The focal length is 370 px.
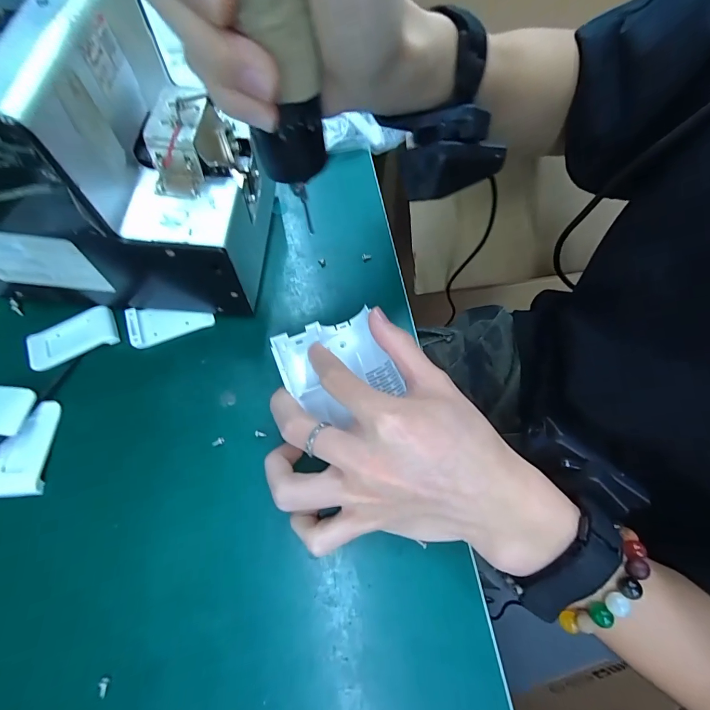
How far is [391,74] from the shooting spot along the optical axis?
0.161m

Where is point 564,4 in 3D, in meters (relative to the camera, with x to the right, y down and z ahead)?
(0.373, -0.623, 0.651)

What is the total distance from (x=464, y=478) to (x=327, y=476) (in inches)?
2.73

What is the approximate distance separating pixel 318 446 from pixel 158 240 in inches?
5.42

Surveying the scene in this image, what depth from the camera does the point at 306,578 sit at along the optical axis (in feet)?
0.681

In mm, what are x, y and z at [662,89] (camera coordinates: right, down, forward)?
(182, -157, 217)

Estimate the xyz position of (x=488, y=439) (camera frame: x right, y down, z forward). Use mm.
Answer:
(70, 44, 192)

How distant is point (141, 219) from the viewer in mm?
193

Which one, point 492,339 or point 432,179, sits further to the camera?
point 492,339

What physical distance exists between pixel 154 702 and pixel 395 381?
20.9 centimetres

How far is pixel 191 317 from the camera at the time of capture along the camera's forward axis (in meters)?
0.258

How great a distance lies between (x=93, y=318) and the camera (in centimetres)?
25.3

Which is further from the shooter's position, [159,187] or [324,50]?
[159,187]

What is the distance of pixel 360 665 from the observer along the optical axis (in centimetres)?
19.2

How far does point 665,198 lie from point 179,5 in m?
0.280

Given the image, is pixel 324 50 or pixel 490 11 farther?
pixel 490 11

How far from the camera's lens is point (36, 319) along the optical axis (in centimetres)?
26.2

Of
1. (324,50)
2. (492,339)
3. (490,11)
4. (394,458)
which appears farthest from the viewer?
(490,11)

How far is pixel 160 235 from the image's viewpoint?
194mm

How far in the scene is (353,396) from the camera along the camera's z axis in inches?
7.45

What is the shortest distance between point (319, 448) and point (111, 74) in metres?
0.211

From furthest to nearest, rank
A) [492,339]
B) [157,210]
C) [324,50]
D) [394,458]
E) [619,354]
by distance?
1. [492,339]
2. [619,354]
3. [157,210]
4. [394,458]
5. [324,50]

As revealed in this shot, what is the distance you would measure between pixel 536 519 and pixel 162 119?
280 millimetres
